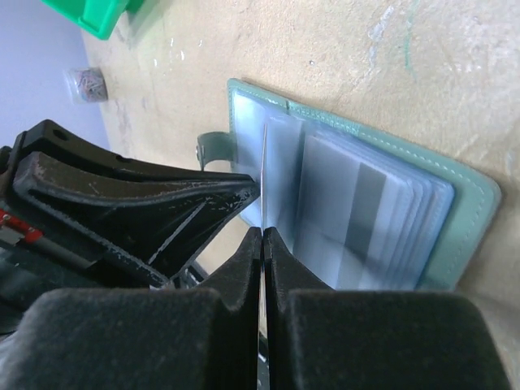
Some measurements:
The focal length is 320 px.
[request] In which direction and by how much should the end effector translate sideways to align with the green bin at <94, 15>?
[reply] 16.3 centimetres to the left
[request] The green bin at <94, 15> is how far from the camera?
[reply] 30.3 centimetres
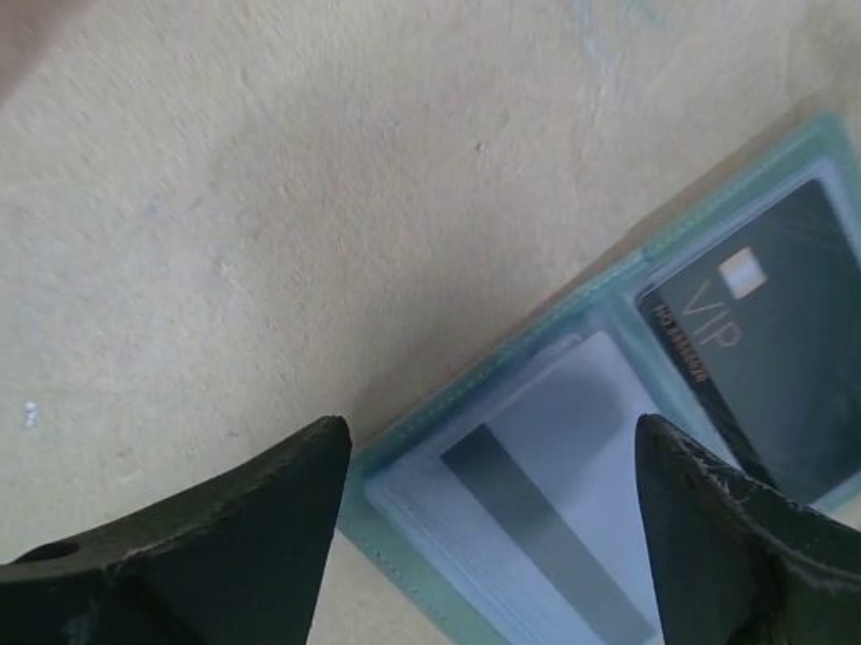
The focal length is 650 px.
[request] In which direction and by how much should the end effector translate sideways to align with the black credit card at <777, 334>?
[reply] 7.4 centimetres to the right
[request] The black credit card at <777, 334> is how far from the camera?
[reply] 16.7 centimetres
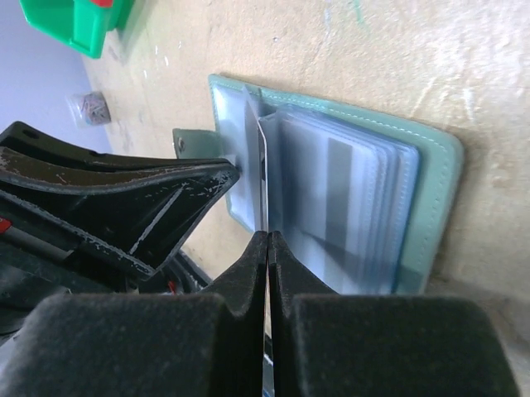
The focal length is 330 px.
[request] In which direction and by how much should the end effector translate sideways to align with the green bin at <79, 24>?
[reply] 17.6 centimetres to the left
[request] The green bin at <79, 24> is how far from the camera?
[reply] 29.9 centimetres
